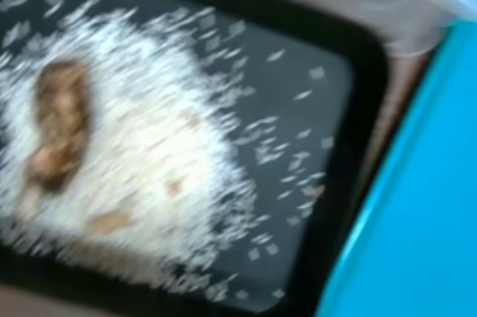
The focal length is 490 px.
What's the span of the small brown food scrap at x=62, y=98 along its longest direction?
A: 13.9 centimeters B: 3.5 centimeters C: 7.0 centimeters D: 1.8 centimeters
C

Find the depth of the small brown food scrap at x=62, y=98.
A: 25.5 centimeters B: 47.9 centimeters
A

